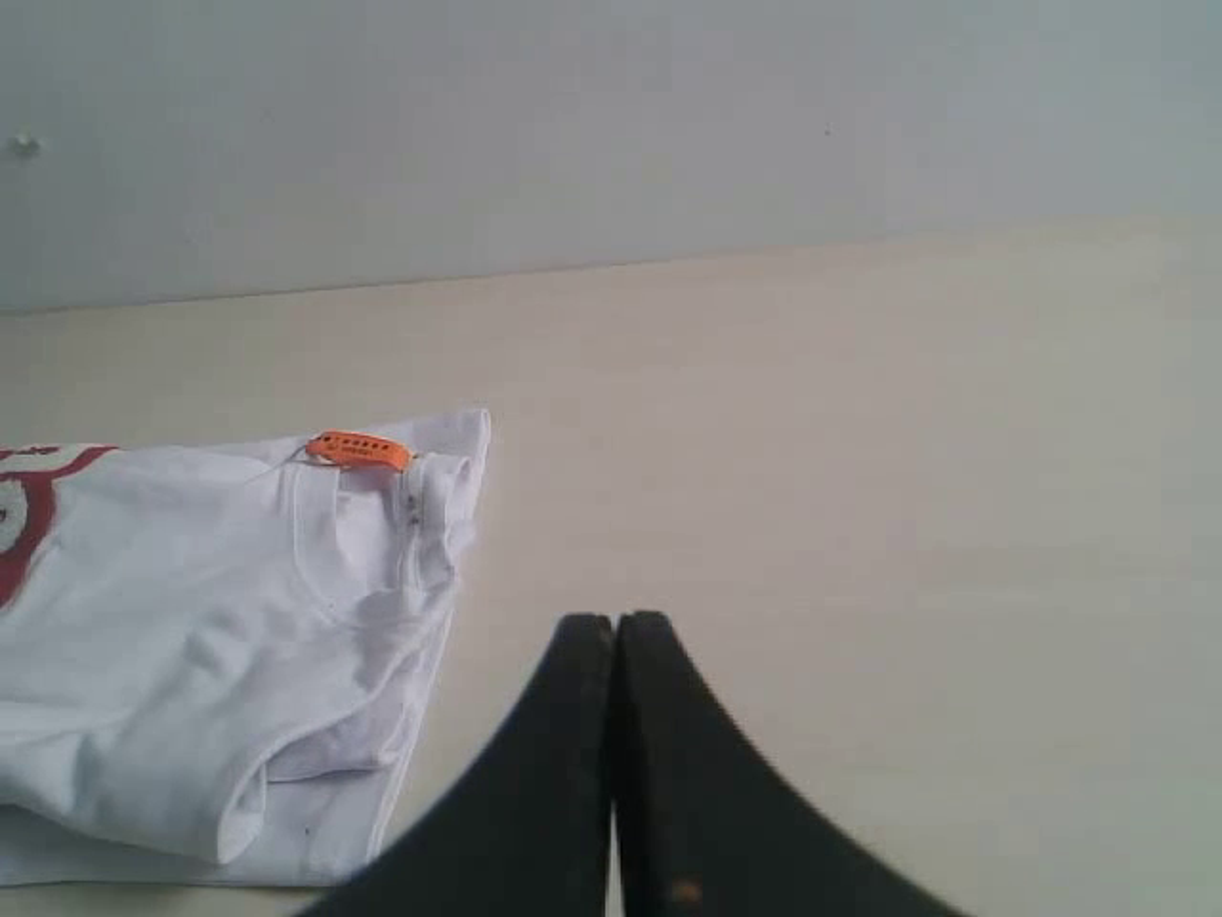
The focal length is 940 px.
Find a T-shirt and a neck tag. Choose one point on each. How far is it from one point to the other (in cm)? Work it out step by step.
T-shirt: at (212, 633), depth ≈ 37.1 cm
Neck tag: at (358, 453), depth ≈ 44.9 cm
Gap across the image ≈ 7.7 cm
Depth gap = 44.9 - 37.1 = 7.8 cm
Total distance = √(gap across the image² + depth gap²) = √(7.7² + 7.8²) = 11.0 cm
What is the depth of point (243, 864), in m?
0.305
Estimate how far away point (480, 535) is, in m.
0.437
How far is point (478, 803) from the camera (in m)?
0.075
